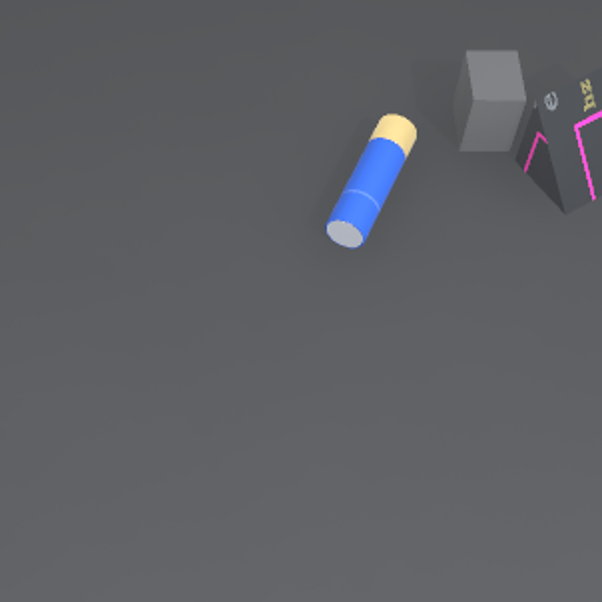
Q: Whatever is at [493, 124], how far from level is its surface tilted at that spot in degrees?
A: about 90°
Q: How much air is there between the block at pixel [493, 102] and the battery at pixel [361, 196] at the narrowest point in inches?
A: about 0.8 inches
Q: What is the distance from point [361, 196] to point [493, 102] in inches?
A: about 2.9 inches
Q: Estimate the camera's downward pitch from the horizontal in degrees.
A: about 57°
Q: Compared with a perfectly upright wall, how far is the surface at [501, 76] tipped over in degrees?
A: about 90°
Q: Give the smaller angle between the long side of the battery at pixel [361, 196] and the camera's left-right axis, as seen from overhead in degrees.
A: about 67°
